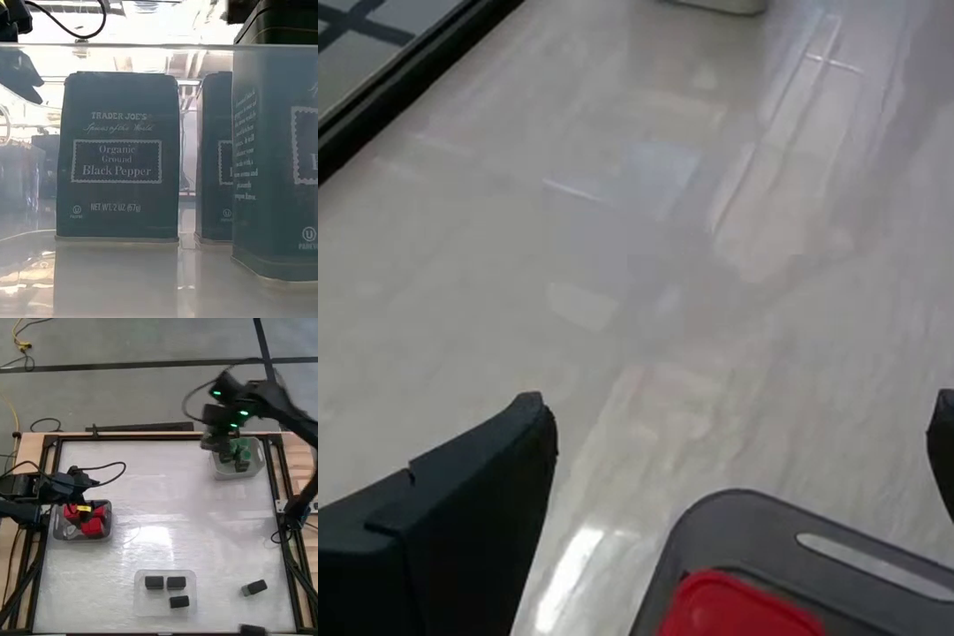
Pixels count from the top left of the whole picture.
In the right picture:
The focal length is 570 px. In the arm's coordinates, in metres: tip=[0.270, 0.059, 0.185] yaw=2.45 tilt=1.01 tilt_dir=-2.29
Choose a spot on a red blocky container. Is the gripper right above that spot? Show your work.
Red blocky container: pixel (726, 607)
Spot straight below the gripper: (707, 566)
Gap right in the image: about 0.007 m
Gap up in the image: about -0.011 m
Image right, in the arm's axes = (cos(yaw), sin(yaw)) = (cos(2.45), sin(2.45)) = (-0.770, 0.638)
Image up, in the arm's axes = (-sin(yaw), cos(yaw)) = (-0.638, -0.770)
Move = gap right * image right + gap up * image up = 0.007 * (-0.770, 0.638) + (-0.011) * (-0.638, -0.770) = (0.002, 0.013) m
New position = tip + move = (0.270, 0.059) + (0.002, 0.013) = (0.272, 0.072) m
Length of the move = sqrt(0.002^2 + 0.013^2) = 0.013 m
Lined up (within 0.02 m)? 0.013 < 0.02, so yes
